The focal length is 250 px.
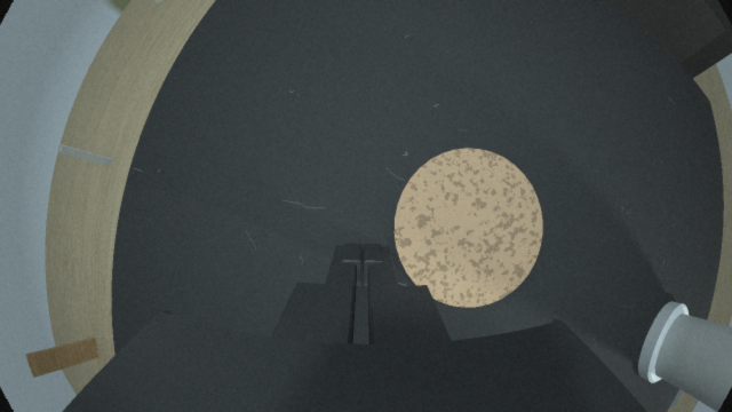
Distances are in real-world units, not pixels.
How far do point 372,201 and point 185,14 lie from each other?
242.0 centimetres

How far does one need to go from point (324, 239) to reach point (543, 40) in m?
0.253

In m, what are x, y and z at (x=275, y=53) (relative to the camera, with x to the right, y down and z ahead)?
(-0.078, -0.131, 0.181)

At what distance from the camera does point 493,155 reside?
14.9 centimetres

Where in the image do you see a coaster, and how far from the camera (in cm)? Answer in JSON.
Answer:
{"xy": [468, 227], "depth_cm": 14.7}

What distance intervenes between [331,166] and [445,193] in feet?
0.247

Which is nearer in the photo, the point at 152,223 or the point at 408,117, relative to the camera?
the point at 408,117

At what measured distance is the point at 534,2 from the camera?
15.8cm

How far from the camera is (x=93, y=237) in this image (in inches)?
46.92

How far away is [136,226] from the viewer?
0.607ft

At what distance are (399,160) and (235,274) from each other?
143 mm

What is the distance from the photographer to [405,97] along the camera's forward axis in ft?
0.535

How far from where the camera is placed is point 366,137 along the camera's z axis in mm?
163

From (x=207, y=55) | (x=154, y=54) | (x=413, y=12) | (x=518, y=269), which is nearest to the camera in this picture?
(x=518, y=269)

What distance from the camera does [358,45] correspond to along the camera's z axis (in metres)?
0.172

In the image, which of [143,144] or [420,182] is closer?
[420,182]

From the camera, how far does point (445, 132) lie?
158mm

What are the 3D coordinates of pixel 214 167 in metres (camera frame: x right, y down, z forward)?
(-0.121, -0.031, 0.176)
